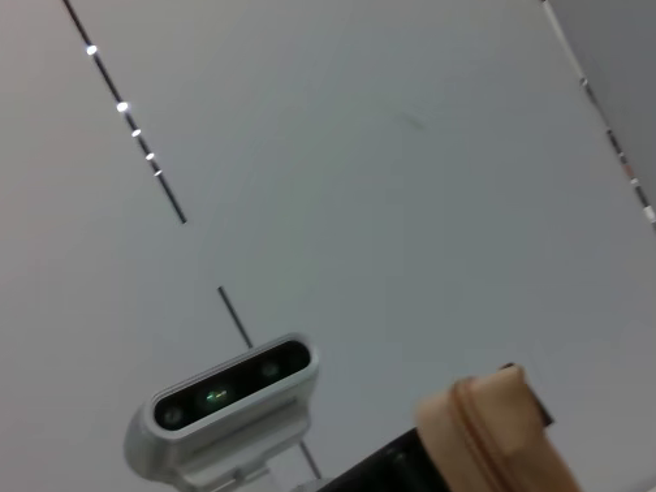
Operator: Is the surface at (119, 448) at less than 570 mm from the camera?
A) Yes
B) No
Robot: B
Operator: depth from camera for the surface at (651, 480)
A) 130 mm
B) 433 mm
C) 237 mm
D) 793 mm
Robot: D
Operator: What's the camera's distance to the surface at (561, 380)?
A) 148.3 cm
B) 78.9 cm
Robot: B
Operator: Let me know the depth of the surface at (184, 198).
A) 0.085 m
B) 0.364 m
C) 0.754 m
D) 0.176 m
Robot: C
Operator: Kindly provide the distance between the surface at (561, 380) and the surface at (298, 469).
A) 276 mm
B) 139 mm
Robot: A
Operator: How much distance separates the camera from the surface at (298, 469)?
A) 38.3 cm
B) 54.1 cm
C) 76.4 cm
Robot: C
